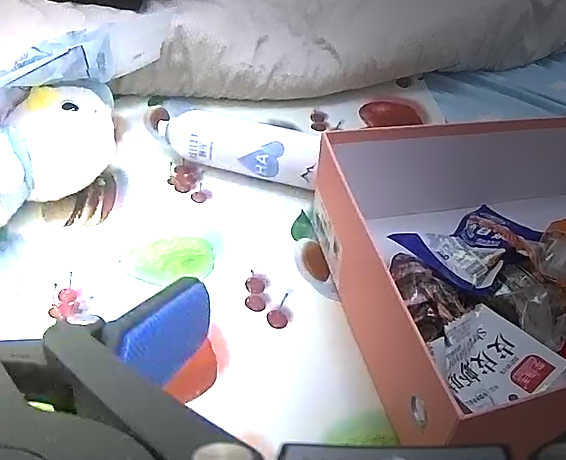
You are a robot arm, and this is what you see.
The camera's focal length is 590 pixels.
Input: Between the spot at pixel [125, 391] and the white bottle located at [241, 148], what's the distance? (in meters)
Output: ~0.561 meters.
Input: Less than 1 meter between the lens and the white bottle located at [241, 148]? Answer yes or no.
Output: Yes.
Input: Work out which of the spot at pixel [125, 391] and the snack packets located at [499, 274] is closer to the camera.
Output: The spot at pixel [125, 391].
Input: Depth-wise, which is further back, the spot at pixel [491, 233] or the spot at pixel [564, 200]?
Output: The spot at pixel [564, 200].
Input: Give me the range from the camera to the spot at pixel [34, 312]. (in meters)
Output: ~0.504 meters.
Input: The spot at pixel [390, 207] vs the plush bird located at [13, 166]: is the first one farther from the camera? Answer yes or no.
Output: Yes.
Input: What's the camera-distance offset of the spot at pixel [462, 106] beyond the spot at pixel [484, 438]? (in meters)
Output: ~0.453 meters.
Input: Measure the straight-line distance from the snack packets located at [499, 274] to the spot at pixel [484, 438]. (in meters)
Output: ~0.209 meters.
